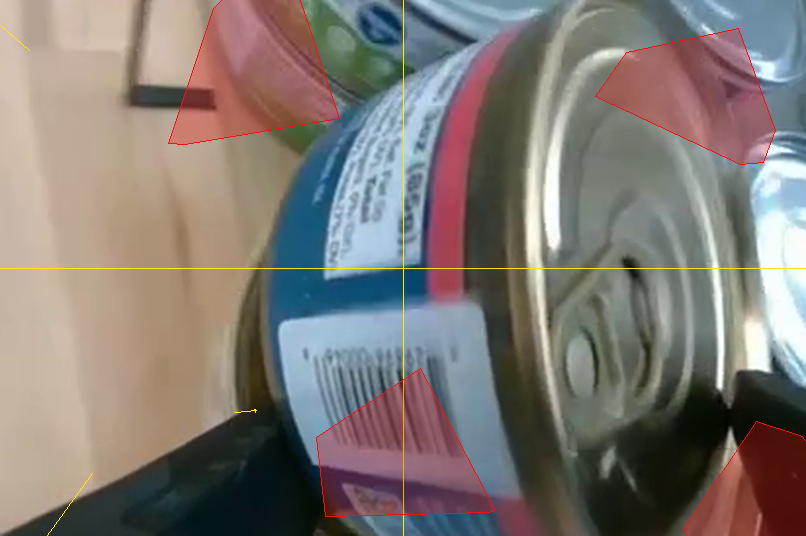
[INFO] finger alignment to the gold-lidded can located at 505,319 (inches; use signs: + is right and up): (-0.3, +1.2)
